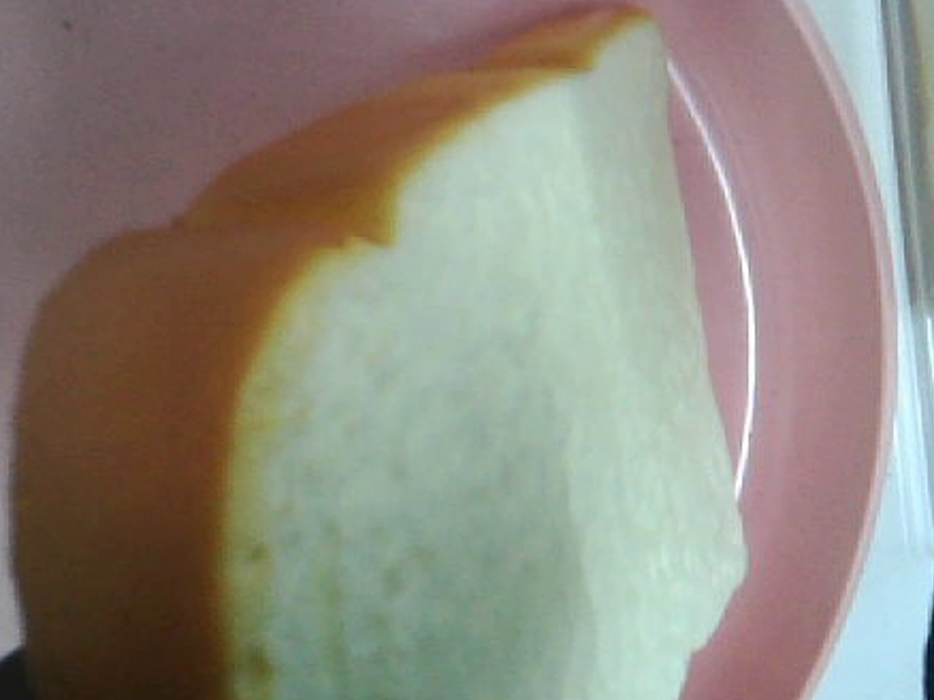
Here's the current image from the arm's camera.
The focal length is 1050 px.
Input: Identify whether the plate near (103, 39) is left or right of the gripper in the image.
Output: left
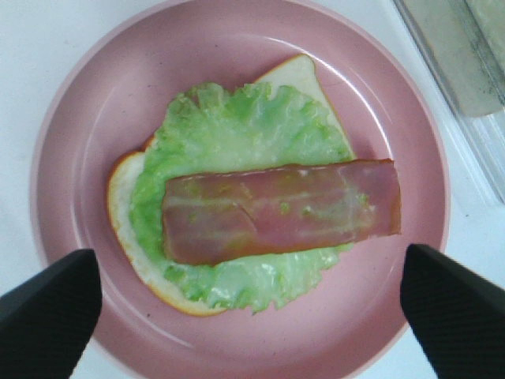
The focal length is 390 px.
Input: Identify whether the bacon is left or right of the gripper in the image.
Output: right
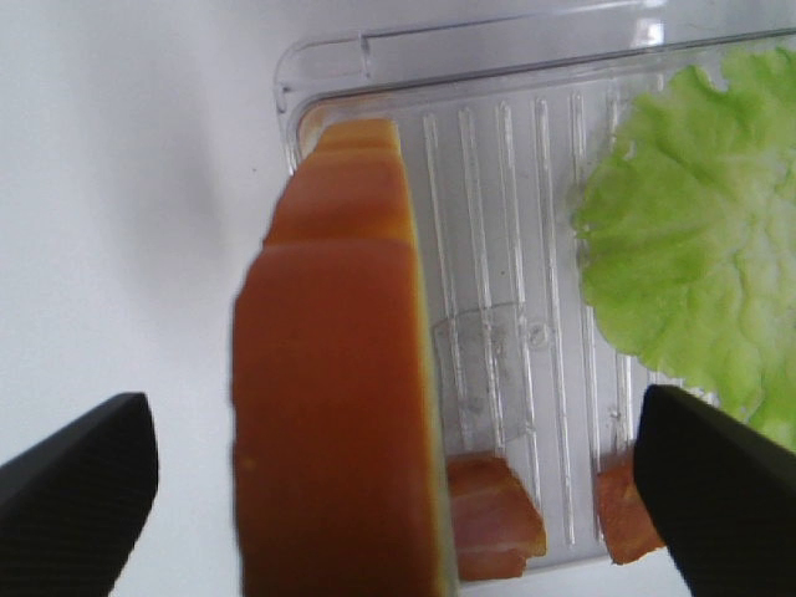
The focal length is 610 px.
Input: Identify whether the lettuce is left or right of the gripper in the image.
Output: right
